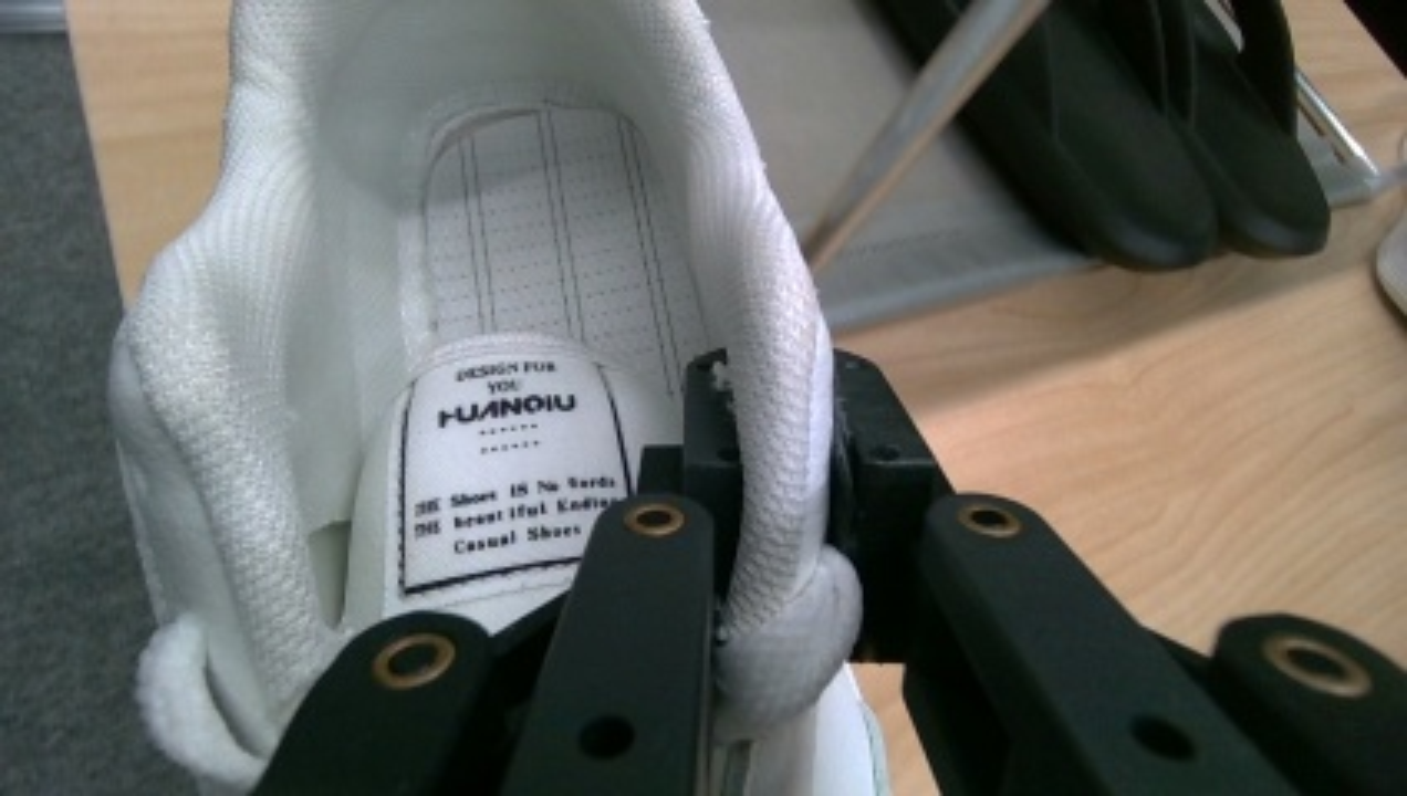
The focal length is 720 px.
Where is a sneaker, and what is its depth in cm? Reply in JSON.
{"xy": [489, 233], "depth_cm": 15.1}
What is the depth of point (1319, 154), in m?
0.434
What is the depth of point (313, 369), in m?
0.107
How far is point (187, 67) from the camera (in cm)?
21.1
